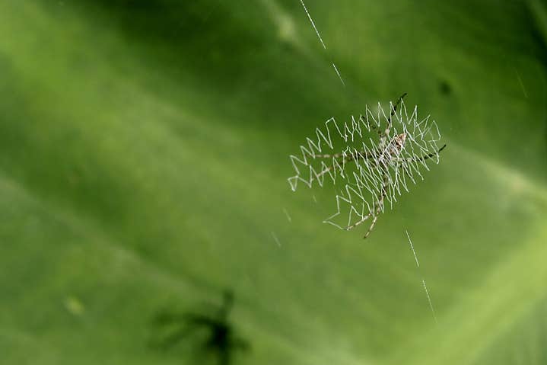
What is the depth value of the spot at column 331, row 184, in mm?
around 169 mm
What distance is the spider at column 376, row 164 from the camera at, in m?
around 0.162 m
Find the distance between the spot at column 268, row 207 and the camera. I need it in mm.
around 172 mm
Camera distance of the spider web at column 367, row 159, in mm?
around 165 mm
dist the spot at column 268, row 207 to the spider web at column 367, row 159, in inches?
around 0.8 in
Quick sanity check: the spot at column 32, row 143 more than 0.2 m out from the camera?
no
